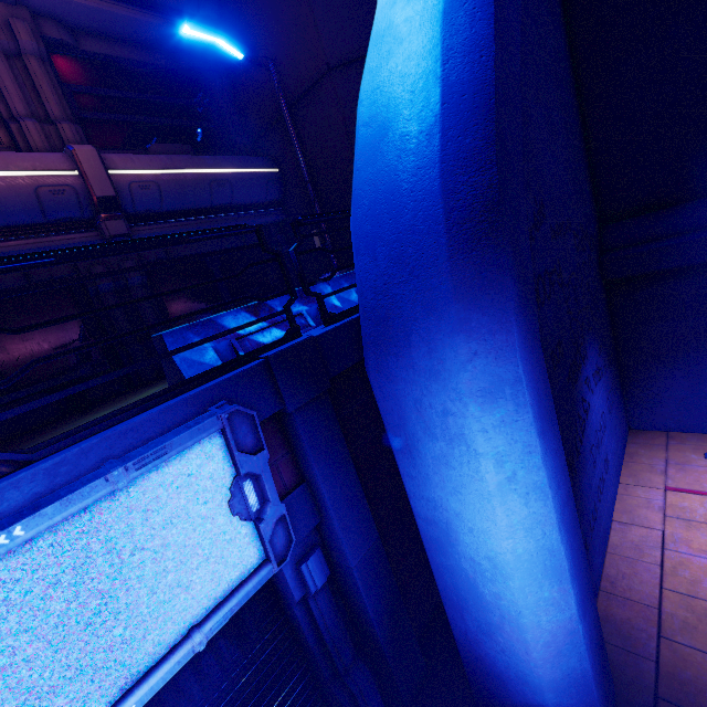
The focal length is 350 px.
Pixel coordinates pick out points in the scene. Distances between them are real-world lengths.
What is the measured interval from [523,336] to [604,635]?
4.41m

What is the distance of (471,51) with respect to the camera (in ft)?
9.16

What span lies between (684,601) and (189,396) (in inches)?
251

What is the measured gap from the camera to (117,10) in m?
7.71

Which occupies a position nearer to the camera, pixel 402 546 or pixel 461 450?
pixel 461 450

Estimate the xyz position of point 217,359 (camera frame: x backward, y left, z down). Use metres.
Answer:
(-3.84, 1.48, 0.07)

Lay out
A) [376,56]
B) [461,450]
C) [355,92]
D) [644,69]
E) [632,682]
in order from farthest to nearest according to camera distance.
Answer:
[355,92] → [644,69] → [632,682] → [376,56] → [461,450]

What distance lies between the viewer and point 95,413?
588 cm

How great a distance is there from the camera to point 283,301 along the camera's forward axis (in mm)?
4633

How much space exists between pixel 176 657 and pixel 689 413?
928cm

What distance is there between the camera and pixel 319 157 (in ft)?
29.6

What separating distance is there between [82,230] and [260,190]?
14.3 ft

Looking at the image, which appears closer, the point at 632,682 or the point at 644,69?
the point at 632,682

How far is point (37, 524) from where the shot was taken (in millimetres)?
1829

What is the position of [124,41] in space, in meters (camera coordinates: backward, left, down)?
(-8.48, 5.50, -7.48)

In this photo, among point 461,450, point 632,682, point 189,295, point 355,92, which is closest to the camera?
point 461,450

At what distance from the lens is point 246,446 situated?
278cm

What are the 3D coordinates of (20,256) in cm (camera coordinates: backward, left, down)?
(-231, 218, -63)

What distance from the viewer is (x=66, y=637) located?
2029 mm

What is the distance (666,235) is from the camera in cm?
636

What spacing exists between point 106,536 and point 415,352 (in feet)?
7.89

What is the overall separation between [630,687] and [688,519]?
2.90 m

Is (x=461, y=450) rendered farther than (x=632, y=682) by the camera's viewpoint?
No
